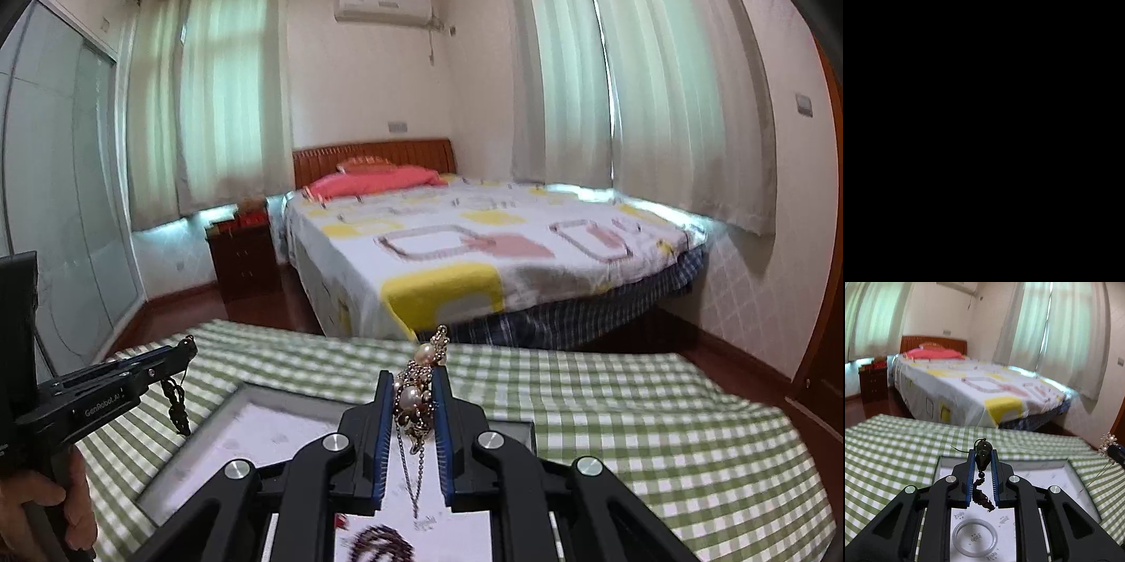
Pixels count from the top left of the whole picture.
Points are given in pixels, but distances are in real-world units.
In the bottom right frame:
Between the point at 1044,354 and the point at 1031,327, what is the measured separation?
1.442ft

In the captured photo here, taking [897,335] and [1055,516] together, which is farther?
[897,335]

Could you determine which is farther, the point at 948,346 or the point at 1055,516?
the point at 948,346

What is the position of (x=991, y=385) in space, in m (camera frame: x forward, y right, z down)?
(0.686, 0.035, -0.193)

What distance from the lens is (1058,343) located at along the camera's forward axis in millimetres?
1266

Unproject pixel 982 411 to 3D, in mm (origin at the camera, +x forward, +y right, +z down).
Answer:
(446, -9, -36)

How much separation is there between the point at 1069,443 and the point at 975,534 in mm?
518

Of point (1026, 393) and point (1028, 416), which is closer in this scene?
point (1028, 416)

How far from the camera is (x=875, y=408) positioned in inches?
51.29

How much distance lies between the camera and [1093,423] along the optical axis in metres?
1.257

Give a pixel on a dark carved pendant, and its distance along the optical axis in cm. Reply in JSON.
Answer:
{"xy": [982, 462], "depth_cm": 11.9}

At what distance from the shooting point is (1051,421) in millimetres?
1691

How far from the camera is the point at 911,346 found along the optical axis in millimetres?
1715

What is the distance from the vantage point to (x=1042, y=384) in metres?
1.263

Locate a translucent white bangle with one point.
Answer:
(974, 538)

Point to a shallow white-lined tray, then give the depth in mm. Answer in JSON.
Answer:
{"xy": [937, 465], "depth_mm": 236}

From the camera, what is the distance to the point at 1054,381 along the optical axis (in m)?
1.445

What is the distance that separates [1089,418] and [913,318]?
306.7 cm

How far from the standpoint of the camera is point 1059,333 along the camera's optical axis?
120.6 cm

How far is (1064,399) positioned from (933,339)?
2.298 m
